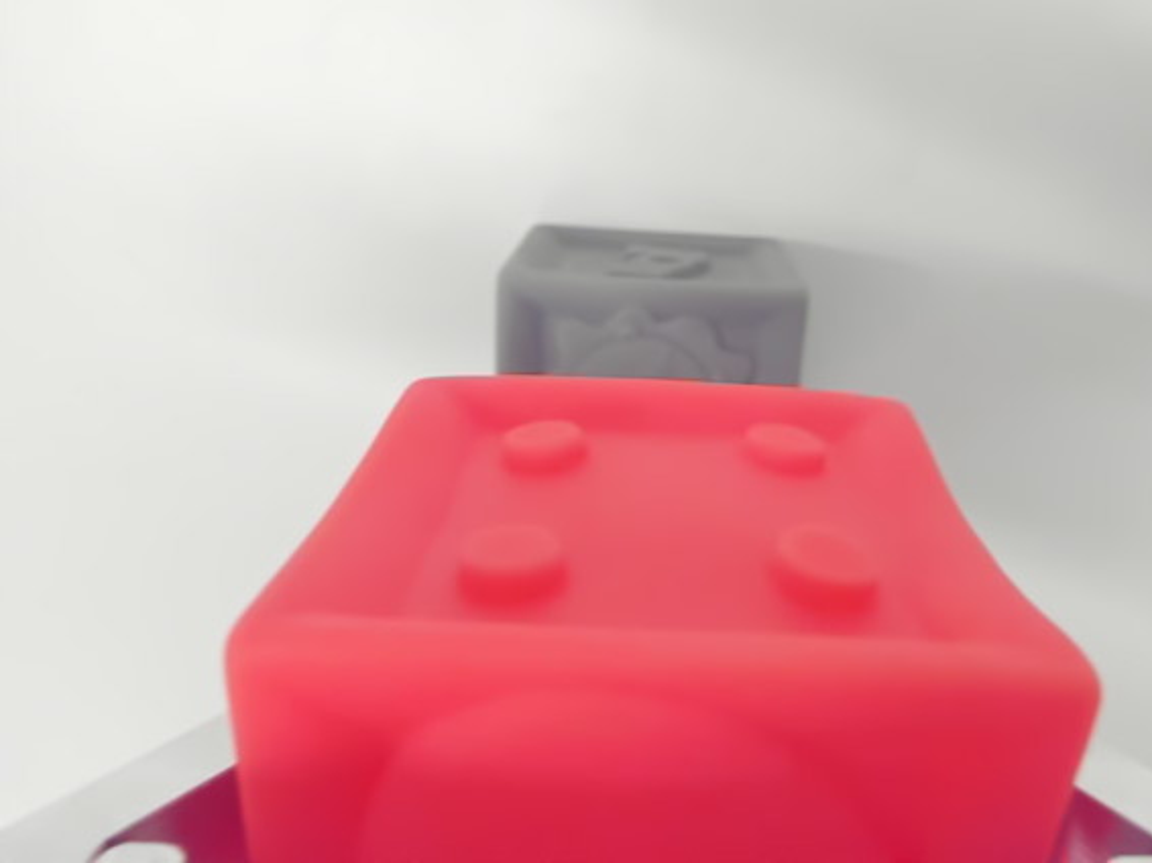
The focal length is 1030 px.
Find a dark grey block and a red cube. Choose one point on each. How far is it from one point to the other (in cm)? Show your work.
Dark grey block: at (595, 302), depth ≈ 18.2 cm
Red cube: at (517, 715), depth ≈ 6.8 cm
Gap in the image plane ≈ 3.6 cm
Depth gap = 18.2 - 6.8 = 11.4 cm
Straight-line distance = √(gap in the image plane² + depth gap²) = √(3.6² + 11.4²) = 12.0 cm
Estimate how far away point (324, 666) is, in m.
0.067
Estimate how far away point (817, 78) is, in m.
0.219
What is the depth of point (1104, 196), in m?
0.226
